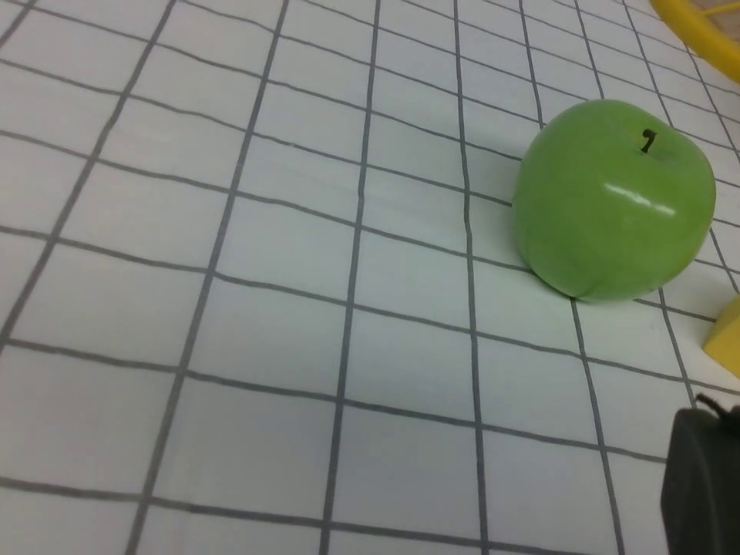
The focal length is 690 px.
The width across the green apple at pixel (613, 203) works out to 7 cm.
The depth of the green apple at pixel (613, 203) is 24 cm.
